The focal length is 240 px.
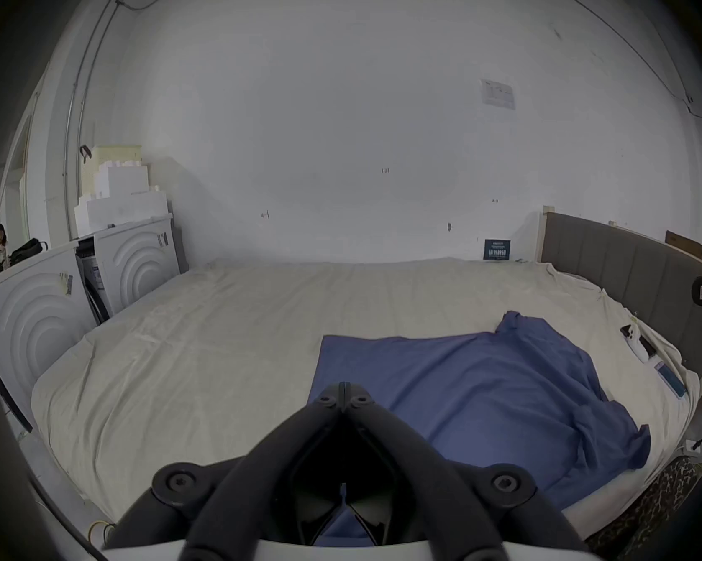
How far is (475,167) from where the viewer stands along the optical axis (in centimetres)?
103.7

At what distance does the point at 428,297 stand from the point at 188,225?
1.412 metres

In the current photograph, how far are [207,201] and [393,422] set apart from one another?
1.484 m

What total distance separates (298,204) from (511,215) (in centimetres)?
116.6

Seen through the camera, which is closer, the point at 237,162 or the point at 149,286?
the point at 149,286

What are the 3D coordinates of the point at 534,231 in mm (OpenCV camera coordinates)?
(1079, -286, 1112)

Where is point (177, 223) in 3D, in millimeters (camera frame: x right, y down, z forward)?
(-1109, -369, 1227)

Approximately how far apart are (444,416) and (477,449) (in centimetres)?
8.0

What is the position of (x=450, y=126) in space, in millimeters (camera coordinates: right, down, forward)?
(510, -779, 975)

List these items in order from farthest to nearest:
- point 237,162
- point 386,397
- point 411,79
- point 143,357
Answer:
point 237,162, point 411,79, point 143,357, point 386,397

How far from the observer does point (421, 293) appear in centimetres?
77.7

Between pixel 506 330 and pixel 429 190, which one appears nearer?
pixel 506 330

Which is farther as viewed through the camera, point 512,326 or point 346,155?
point 346,155

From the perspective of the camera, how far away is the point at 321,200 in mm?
1152

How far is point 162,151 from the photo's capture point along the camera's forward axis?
1.058 m

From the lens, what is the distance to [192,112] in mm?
978

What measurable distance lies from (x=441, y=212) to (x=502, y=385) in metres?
0.960

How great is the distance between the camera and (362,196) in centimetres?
113.5

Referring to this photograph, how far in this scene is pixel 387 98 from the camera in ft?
3.117

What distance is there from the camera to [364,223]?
117.9 cm

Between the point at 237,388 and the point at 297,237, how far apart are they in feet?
3.105

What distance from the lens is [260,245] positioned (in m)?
1.248

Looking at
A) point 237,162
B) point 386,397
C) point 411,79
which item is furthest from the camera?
point 237,162
